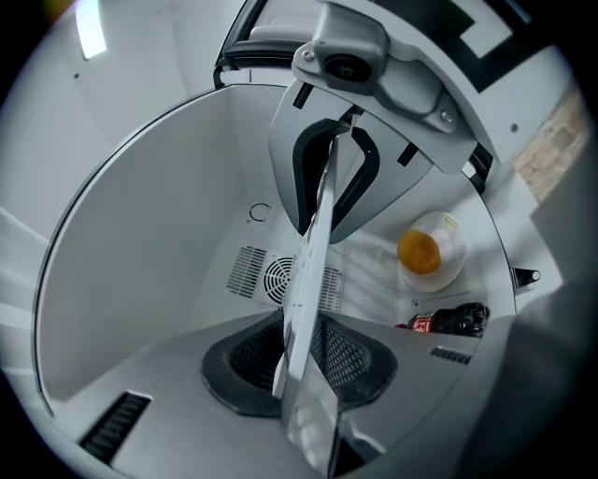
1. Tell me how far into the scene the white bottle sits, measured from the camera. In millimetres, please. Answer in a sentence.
This image doesn't seem to have a white bottle in it.
